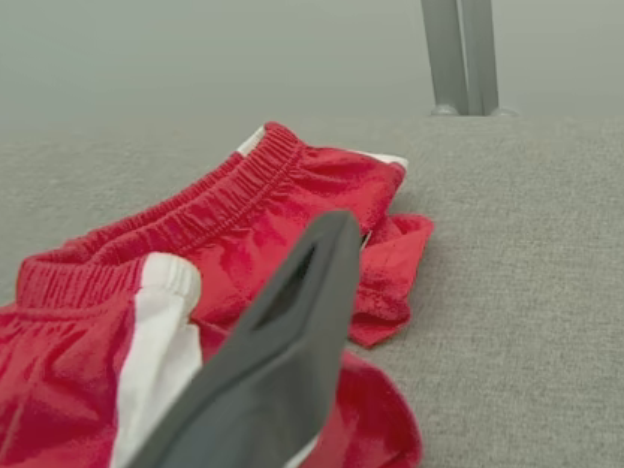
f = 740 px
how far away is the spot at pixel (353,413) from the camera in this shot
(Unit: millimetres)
237

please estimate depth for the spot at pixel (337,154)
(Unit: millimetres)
347

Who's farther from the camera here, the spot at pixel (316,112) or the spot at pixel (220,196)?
spot at pixel (316,112)

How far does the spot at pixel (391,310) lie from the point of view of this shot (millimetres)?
295

